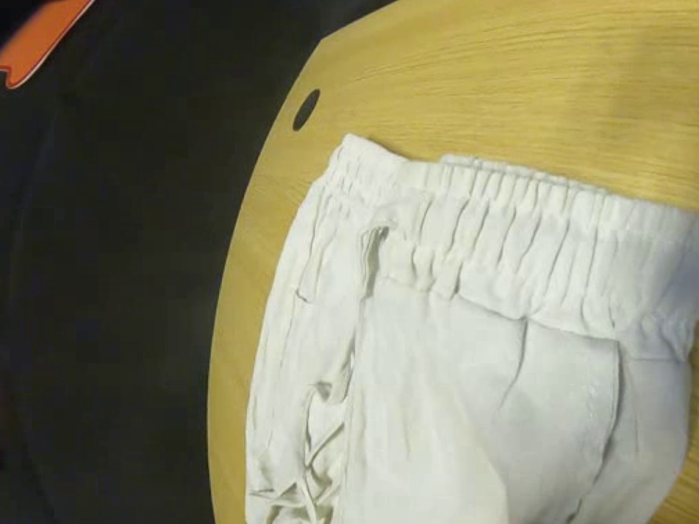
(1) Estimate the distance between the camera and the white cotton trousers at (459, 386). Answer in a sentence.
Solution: The white cotton trousers at (459, 386) appear at a camera distance of 6.1in.
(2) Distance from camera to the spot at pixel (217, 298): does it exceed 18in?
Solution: yes
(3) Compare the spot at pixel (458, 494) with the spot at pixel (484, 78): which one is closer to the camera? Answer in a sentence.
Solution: Looking at the spot at pixel (458, 494) and the spot at pixel (484, 78), the camera sits closer to the spot at pixel (458, 494).
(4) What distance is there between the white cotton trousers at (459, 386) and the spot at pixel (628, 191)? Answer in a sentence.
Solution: The distance of the white cotton trousers at (459, 386) from the spot at pixel (628, 191) is about 4.0in.
